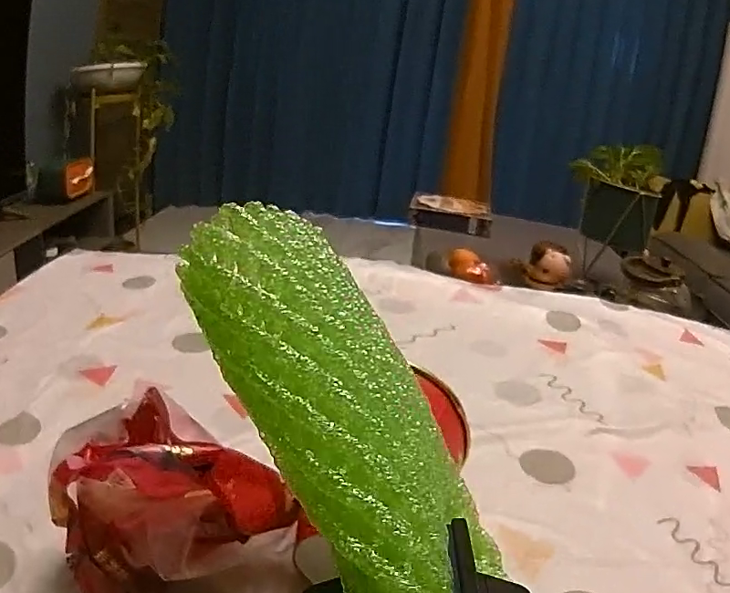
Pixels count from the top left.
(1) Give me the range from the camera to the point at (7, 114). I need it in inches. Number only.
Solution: 57
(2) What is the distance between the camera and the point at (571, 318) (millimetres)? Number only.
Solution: 464
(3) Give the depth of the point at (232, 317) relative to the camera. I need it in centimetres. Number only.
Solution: 10
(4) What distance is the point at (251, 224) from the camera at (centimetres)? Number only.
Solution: 11
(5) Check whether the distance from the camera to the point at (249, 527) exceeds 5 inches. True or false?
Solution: True
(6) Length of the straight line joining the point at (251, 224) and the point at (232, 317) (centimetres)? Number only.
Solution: 2
